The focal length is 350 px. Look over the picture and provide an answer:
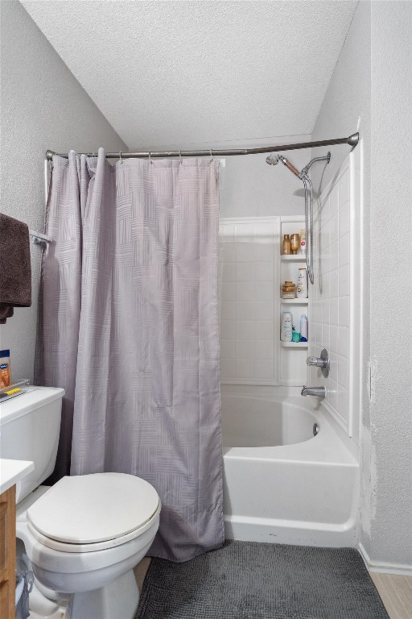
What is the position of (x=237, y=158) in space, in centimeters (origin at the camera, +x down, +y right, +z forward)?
(-120, 25, 277)

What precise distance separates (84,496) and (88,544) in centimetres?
25

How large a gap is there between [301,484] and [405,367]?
72 centimetres

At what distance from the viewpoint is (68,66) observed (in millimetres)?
1948

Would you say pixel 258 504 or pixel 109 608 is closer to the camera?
pixel 109 608

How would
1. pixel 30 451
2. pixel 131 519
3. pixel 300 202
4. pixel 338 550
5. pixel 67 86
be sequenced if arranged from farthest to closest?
pixel 300 202 > pixel 67 86 > pixel 338 550 > pixel 30 451 > pixel 131 519

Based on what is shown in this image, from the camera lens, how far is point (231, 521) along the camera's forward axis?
1686 mm

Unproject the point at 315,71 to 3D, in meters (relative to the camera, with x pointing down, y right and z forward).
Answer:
(-1.35, 0.62, 1.97)

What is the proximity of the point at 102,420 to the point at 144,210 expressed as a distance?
1013 millimetres

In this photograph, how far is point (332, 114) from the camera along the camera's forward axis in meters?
2.01

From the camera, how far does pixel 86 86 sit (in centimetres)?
210

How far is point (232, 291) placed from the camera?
2.77 metres

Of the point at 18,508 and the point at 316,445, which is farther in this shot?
the point at 316,445

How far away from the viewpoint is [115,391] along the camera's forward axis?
5.56 ft

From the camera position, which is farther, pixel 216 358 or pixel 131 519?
pixel 216 358

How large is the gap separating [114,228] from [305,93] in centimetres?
149

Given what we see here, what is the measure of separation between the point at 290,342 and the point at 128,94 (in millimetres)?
2013

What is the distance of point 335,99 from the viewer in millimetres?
1963

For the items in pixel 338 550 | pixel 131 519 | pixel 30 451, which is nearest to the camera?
pixel 131 519

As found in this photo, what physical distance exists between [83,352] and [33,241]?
59 centimetres

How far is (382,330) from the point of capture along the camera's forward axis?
1.44 m

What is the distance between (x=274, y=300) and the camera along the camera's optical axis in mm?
2709

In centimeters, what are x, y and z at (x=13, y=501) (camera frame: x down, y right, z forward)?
(41, -41, 74)
